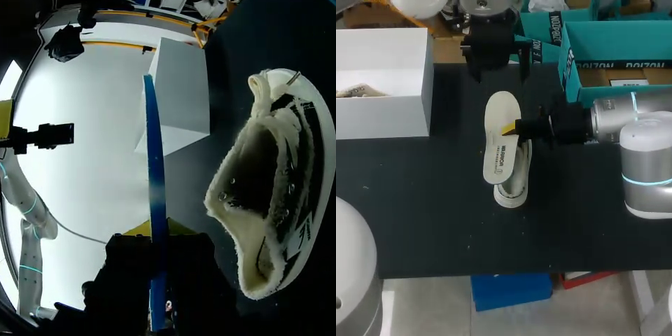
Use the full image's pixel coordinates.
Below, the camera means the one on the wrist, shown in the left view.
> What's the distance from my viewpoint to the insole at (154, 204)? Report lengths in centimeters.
8.2 centimeters
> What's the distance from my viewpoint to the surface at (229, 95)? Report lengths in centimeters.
27.3 centimeters
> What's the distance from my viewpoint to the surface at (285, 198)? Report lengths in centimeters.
7.6 centimeters
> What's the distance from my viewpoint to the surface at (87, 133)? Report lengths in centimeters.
137.8 centimeters
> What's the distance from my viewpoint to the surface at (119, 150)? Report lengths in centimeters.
146.2 centimeters
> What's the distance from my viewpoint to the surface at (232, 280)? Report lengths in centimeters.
19.9 centimeters
